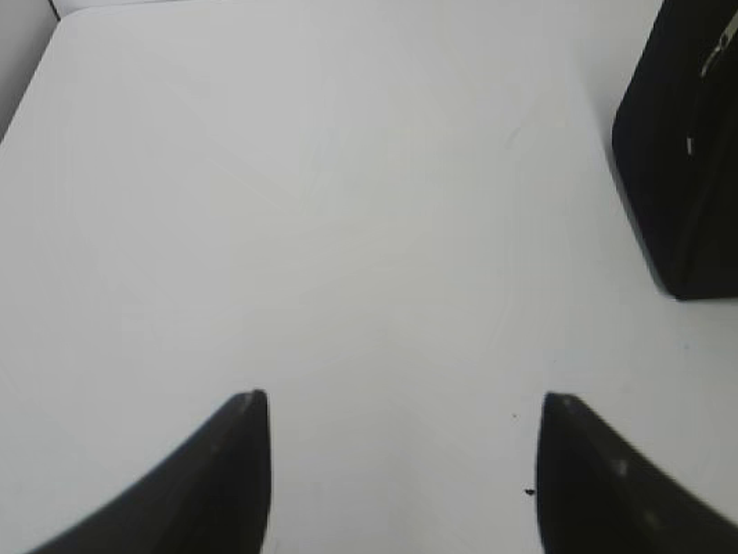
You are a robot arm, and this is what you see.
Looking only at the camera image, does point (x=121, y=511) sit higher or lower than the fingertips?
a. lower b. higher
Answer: a.
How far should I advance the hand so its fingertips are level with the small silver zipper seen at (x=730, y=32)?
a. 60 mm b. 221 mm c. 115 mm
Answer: b.
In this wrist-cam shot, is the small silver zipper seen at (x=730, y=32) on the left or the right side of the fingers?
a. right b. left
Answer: a.
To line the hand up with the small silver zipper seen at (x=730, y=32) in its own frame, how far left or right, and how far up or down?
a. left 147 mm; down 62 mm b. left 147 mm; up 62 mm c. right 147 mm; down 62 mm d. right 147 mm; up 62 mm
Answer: d.
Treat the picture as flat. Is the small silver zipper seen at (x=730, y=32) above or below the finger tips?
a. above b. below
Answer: a.
